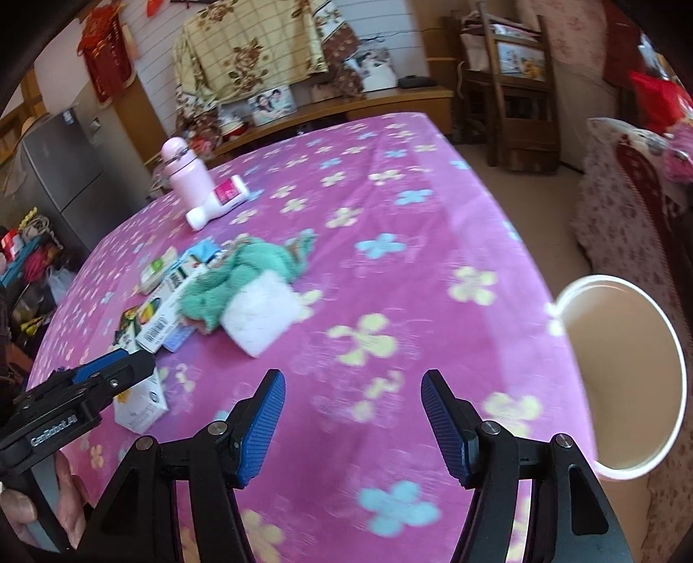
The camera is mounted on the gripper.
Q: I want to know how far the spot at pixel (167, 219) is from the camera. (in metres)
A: Depth: 0.52 metres.
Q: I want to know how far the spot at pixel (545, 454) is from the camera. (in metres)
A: Depth: 0.06 metres.
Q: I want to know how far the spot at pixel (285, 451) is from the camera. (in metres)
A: Depth: 0.15 metres.
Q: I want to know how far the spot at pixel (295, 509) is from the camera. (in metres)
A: Depth: 0.13 metres.
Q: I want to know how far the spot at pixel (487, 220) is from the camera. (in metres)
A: Depth: 0.23 metres.
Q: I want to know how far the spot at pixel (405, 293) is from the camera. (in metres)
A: Depth: 0.21 metres.
